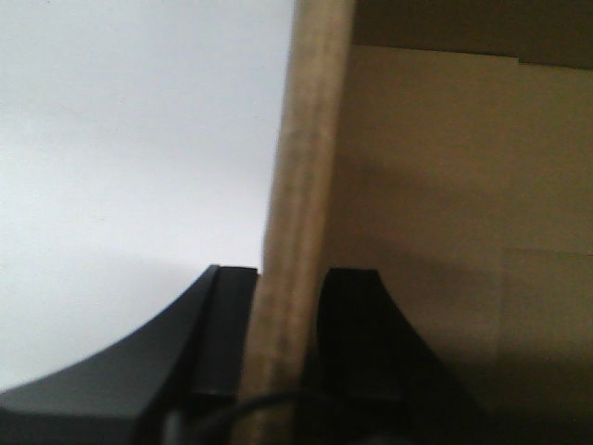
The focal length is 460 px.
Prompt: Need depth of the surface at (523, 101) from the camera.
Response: 11.8 inches

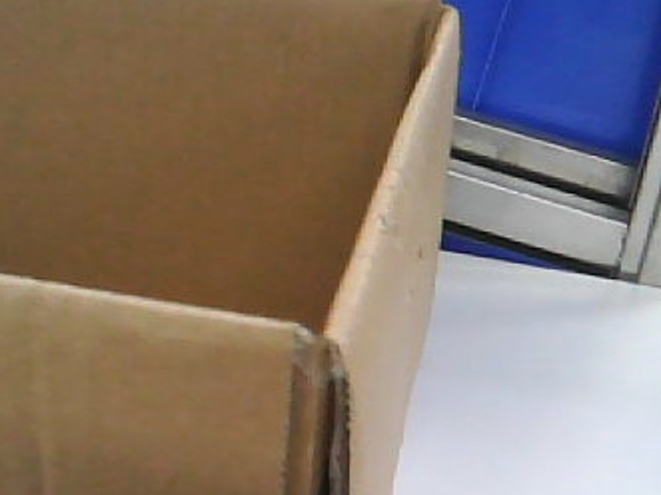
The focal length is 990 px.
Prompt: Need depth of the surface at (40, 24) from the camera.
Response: 16.2 inches

